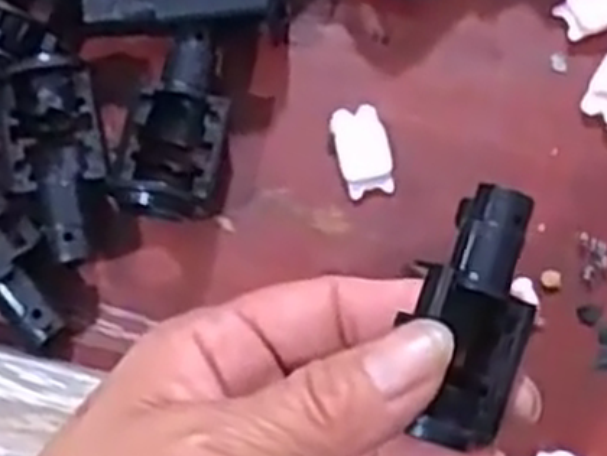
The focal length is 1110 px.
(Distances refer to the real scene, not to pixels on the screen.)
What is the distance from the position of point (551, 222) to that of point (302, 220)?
67 mm

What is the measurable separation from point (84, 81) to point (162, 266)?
53 mm

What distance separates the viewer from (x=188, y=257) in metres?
0.30

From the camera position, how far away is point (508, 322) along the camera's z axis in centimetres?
23.3

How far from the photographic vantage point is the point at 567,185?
0.30 meters

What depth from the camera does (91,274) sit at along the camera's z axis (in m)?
0.30

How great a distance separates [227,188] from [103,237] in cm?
3.5

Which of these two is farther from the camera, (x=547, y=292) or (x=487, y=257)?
(x=547, y=292)

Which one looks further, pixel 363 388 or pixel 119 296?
pixel 119 296

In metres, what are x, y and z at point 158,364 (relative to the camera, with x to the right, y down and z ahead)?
(-0.030, 0.028, 0.233)

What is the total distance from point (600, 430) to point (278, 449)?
0.381 feet

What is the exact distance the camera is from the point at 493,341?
0.23m

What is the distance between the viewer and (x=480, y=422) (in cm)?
23.2

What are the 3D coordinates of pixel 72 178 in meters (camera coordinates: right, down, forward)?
(-0.059, -0.013, 0.291)

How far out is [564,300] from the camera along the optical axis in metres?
0.29

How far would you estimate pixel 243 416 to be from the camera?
0.676ft

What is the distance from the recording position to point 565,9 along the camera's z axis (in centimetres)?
30.7

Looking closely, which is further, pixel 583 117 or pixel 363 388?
pixel 583 117

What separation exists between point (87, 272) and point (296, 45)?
0.277 ft

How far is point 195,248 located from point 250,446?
0.344 feet

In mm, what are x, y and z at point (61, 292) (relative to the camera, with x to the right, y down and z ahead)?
(-63, 16, 295)
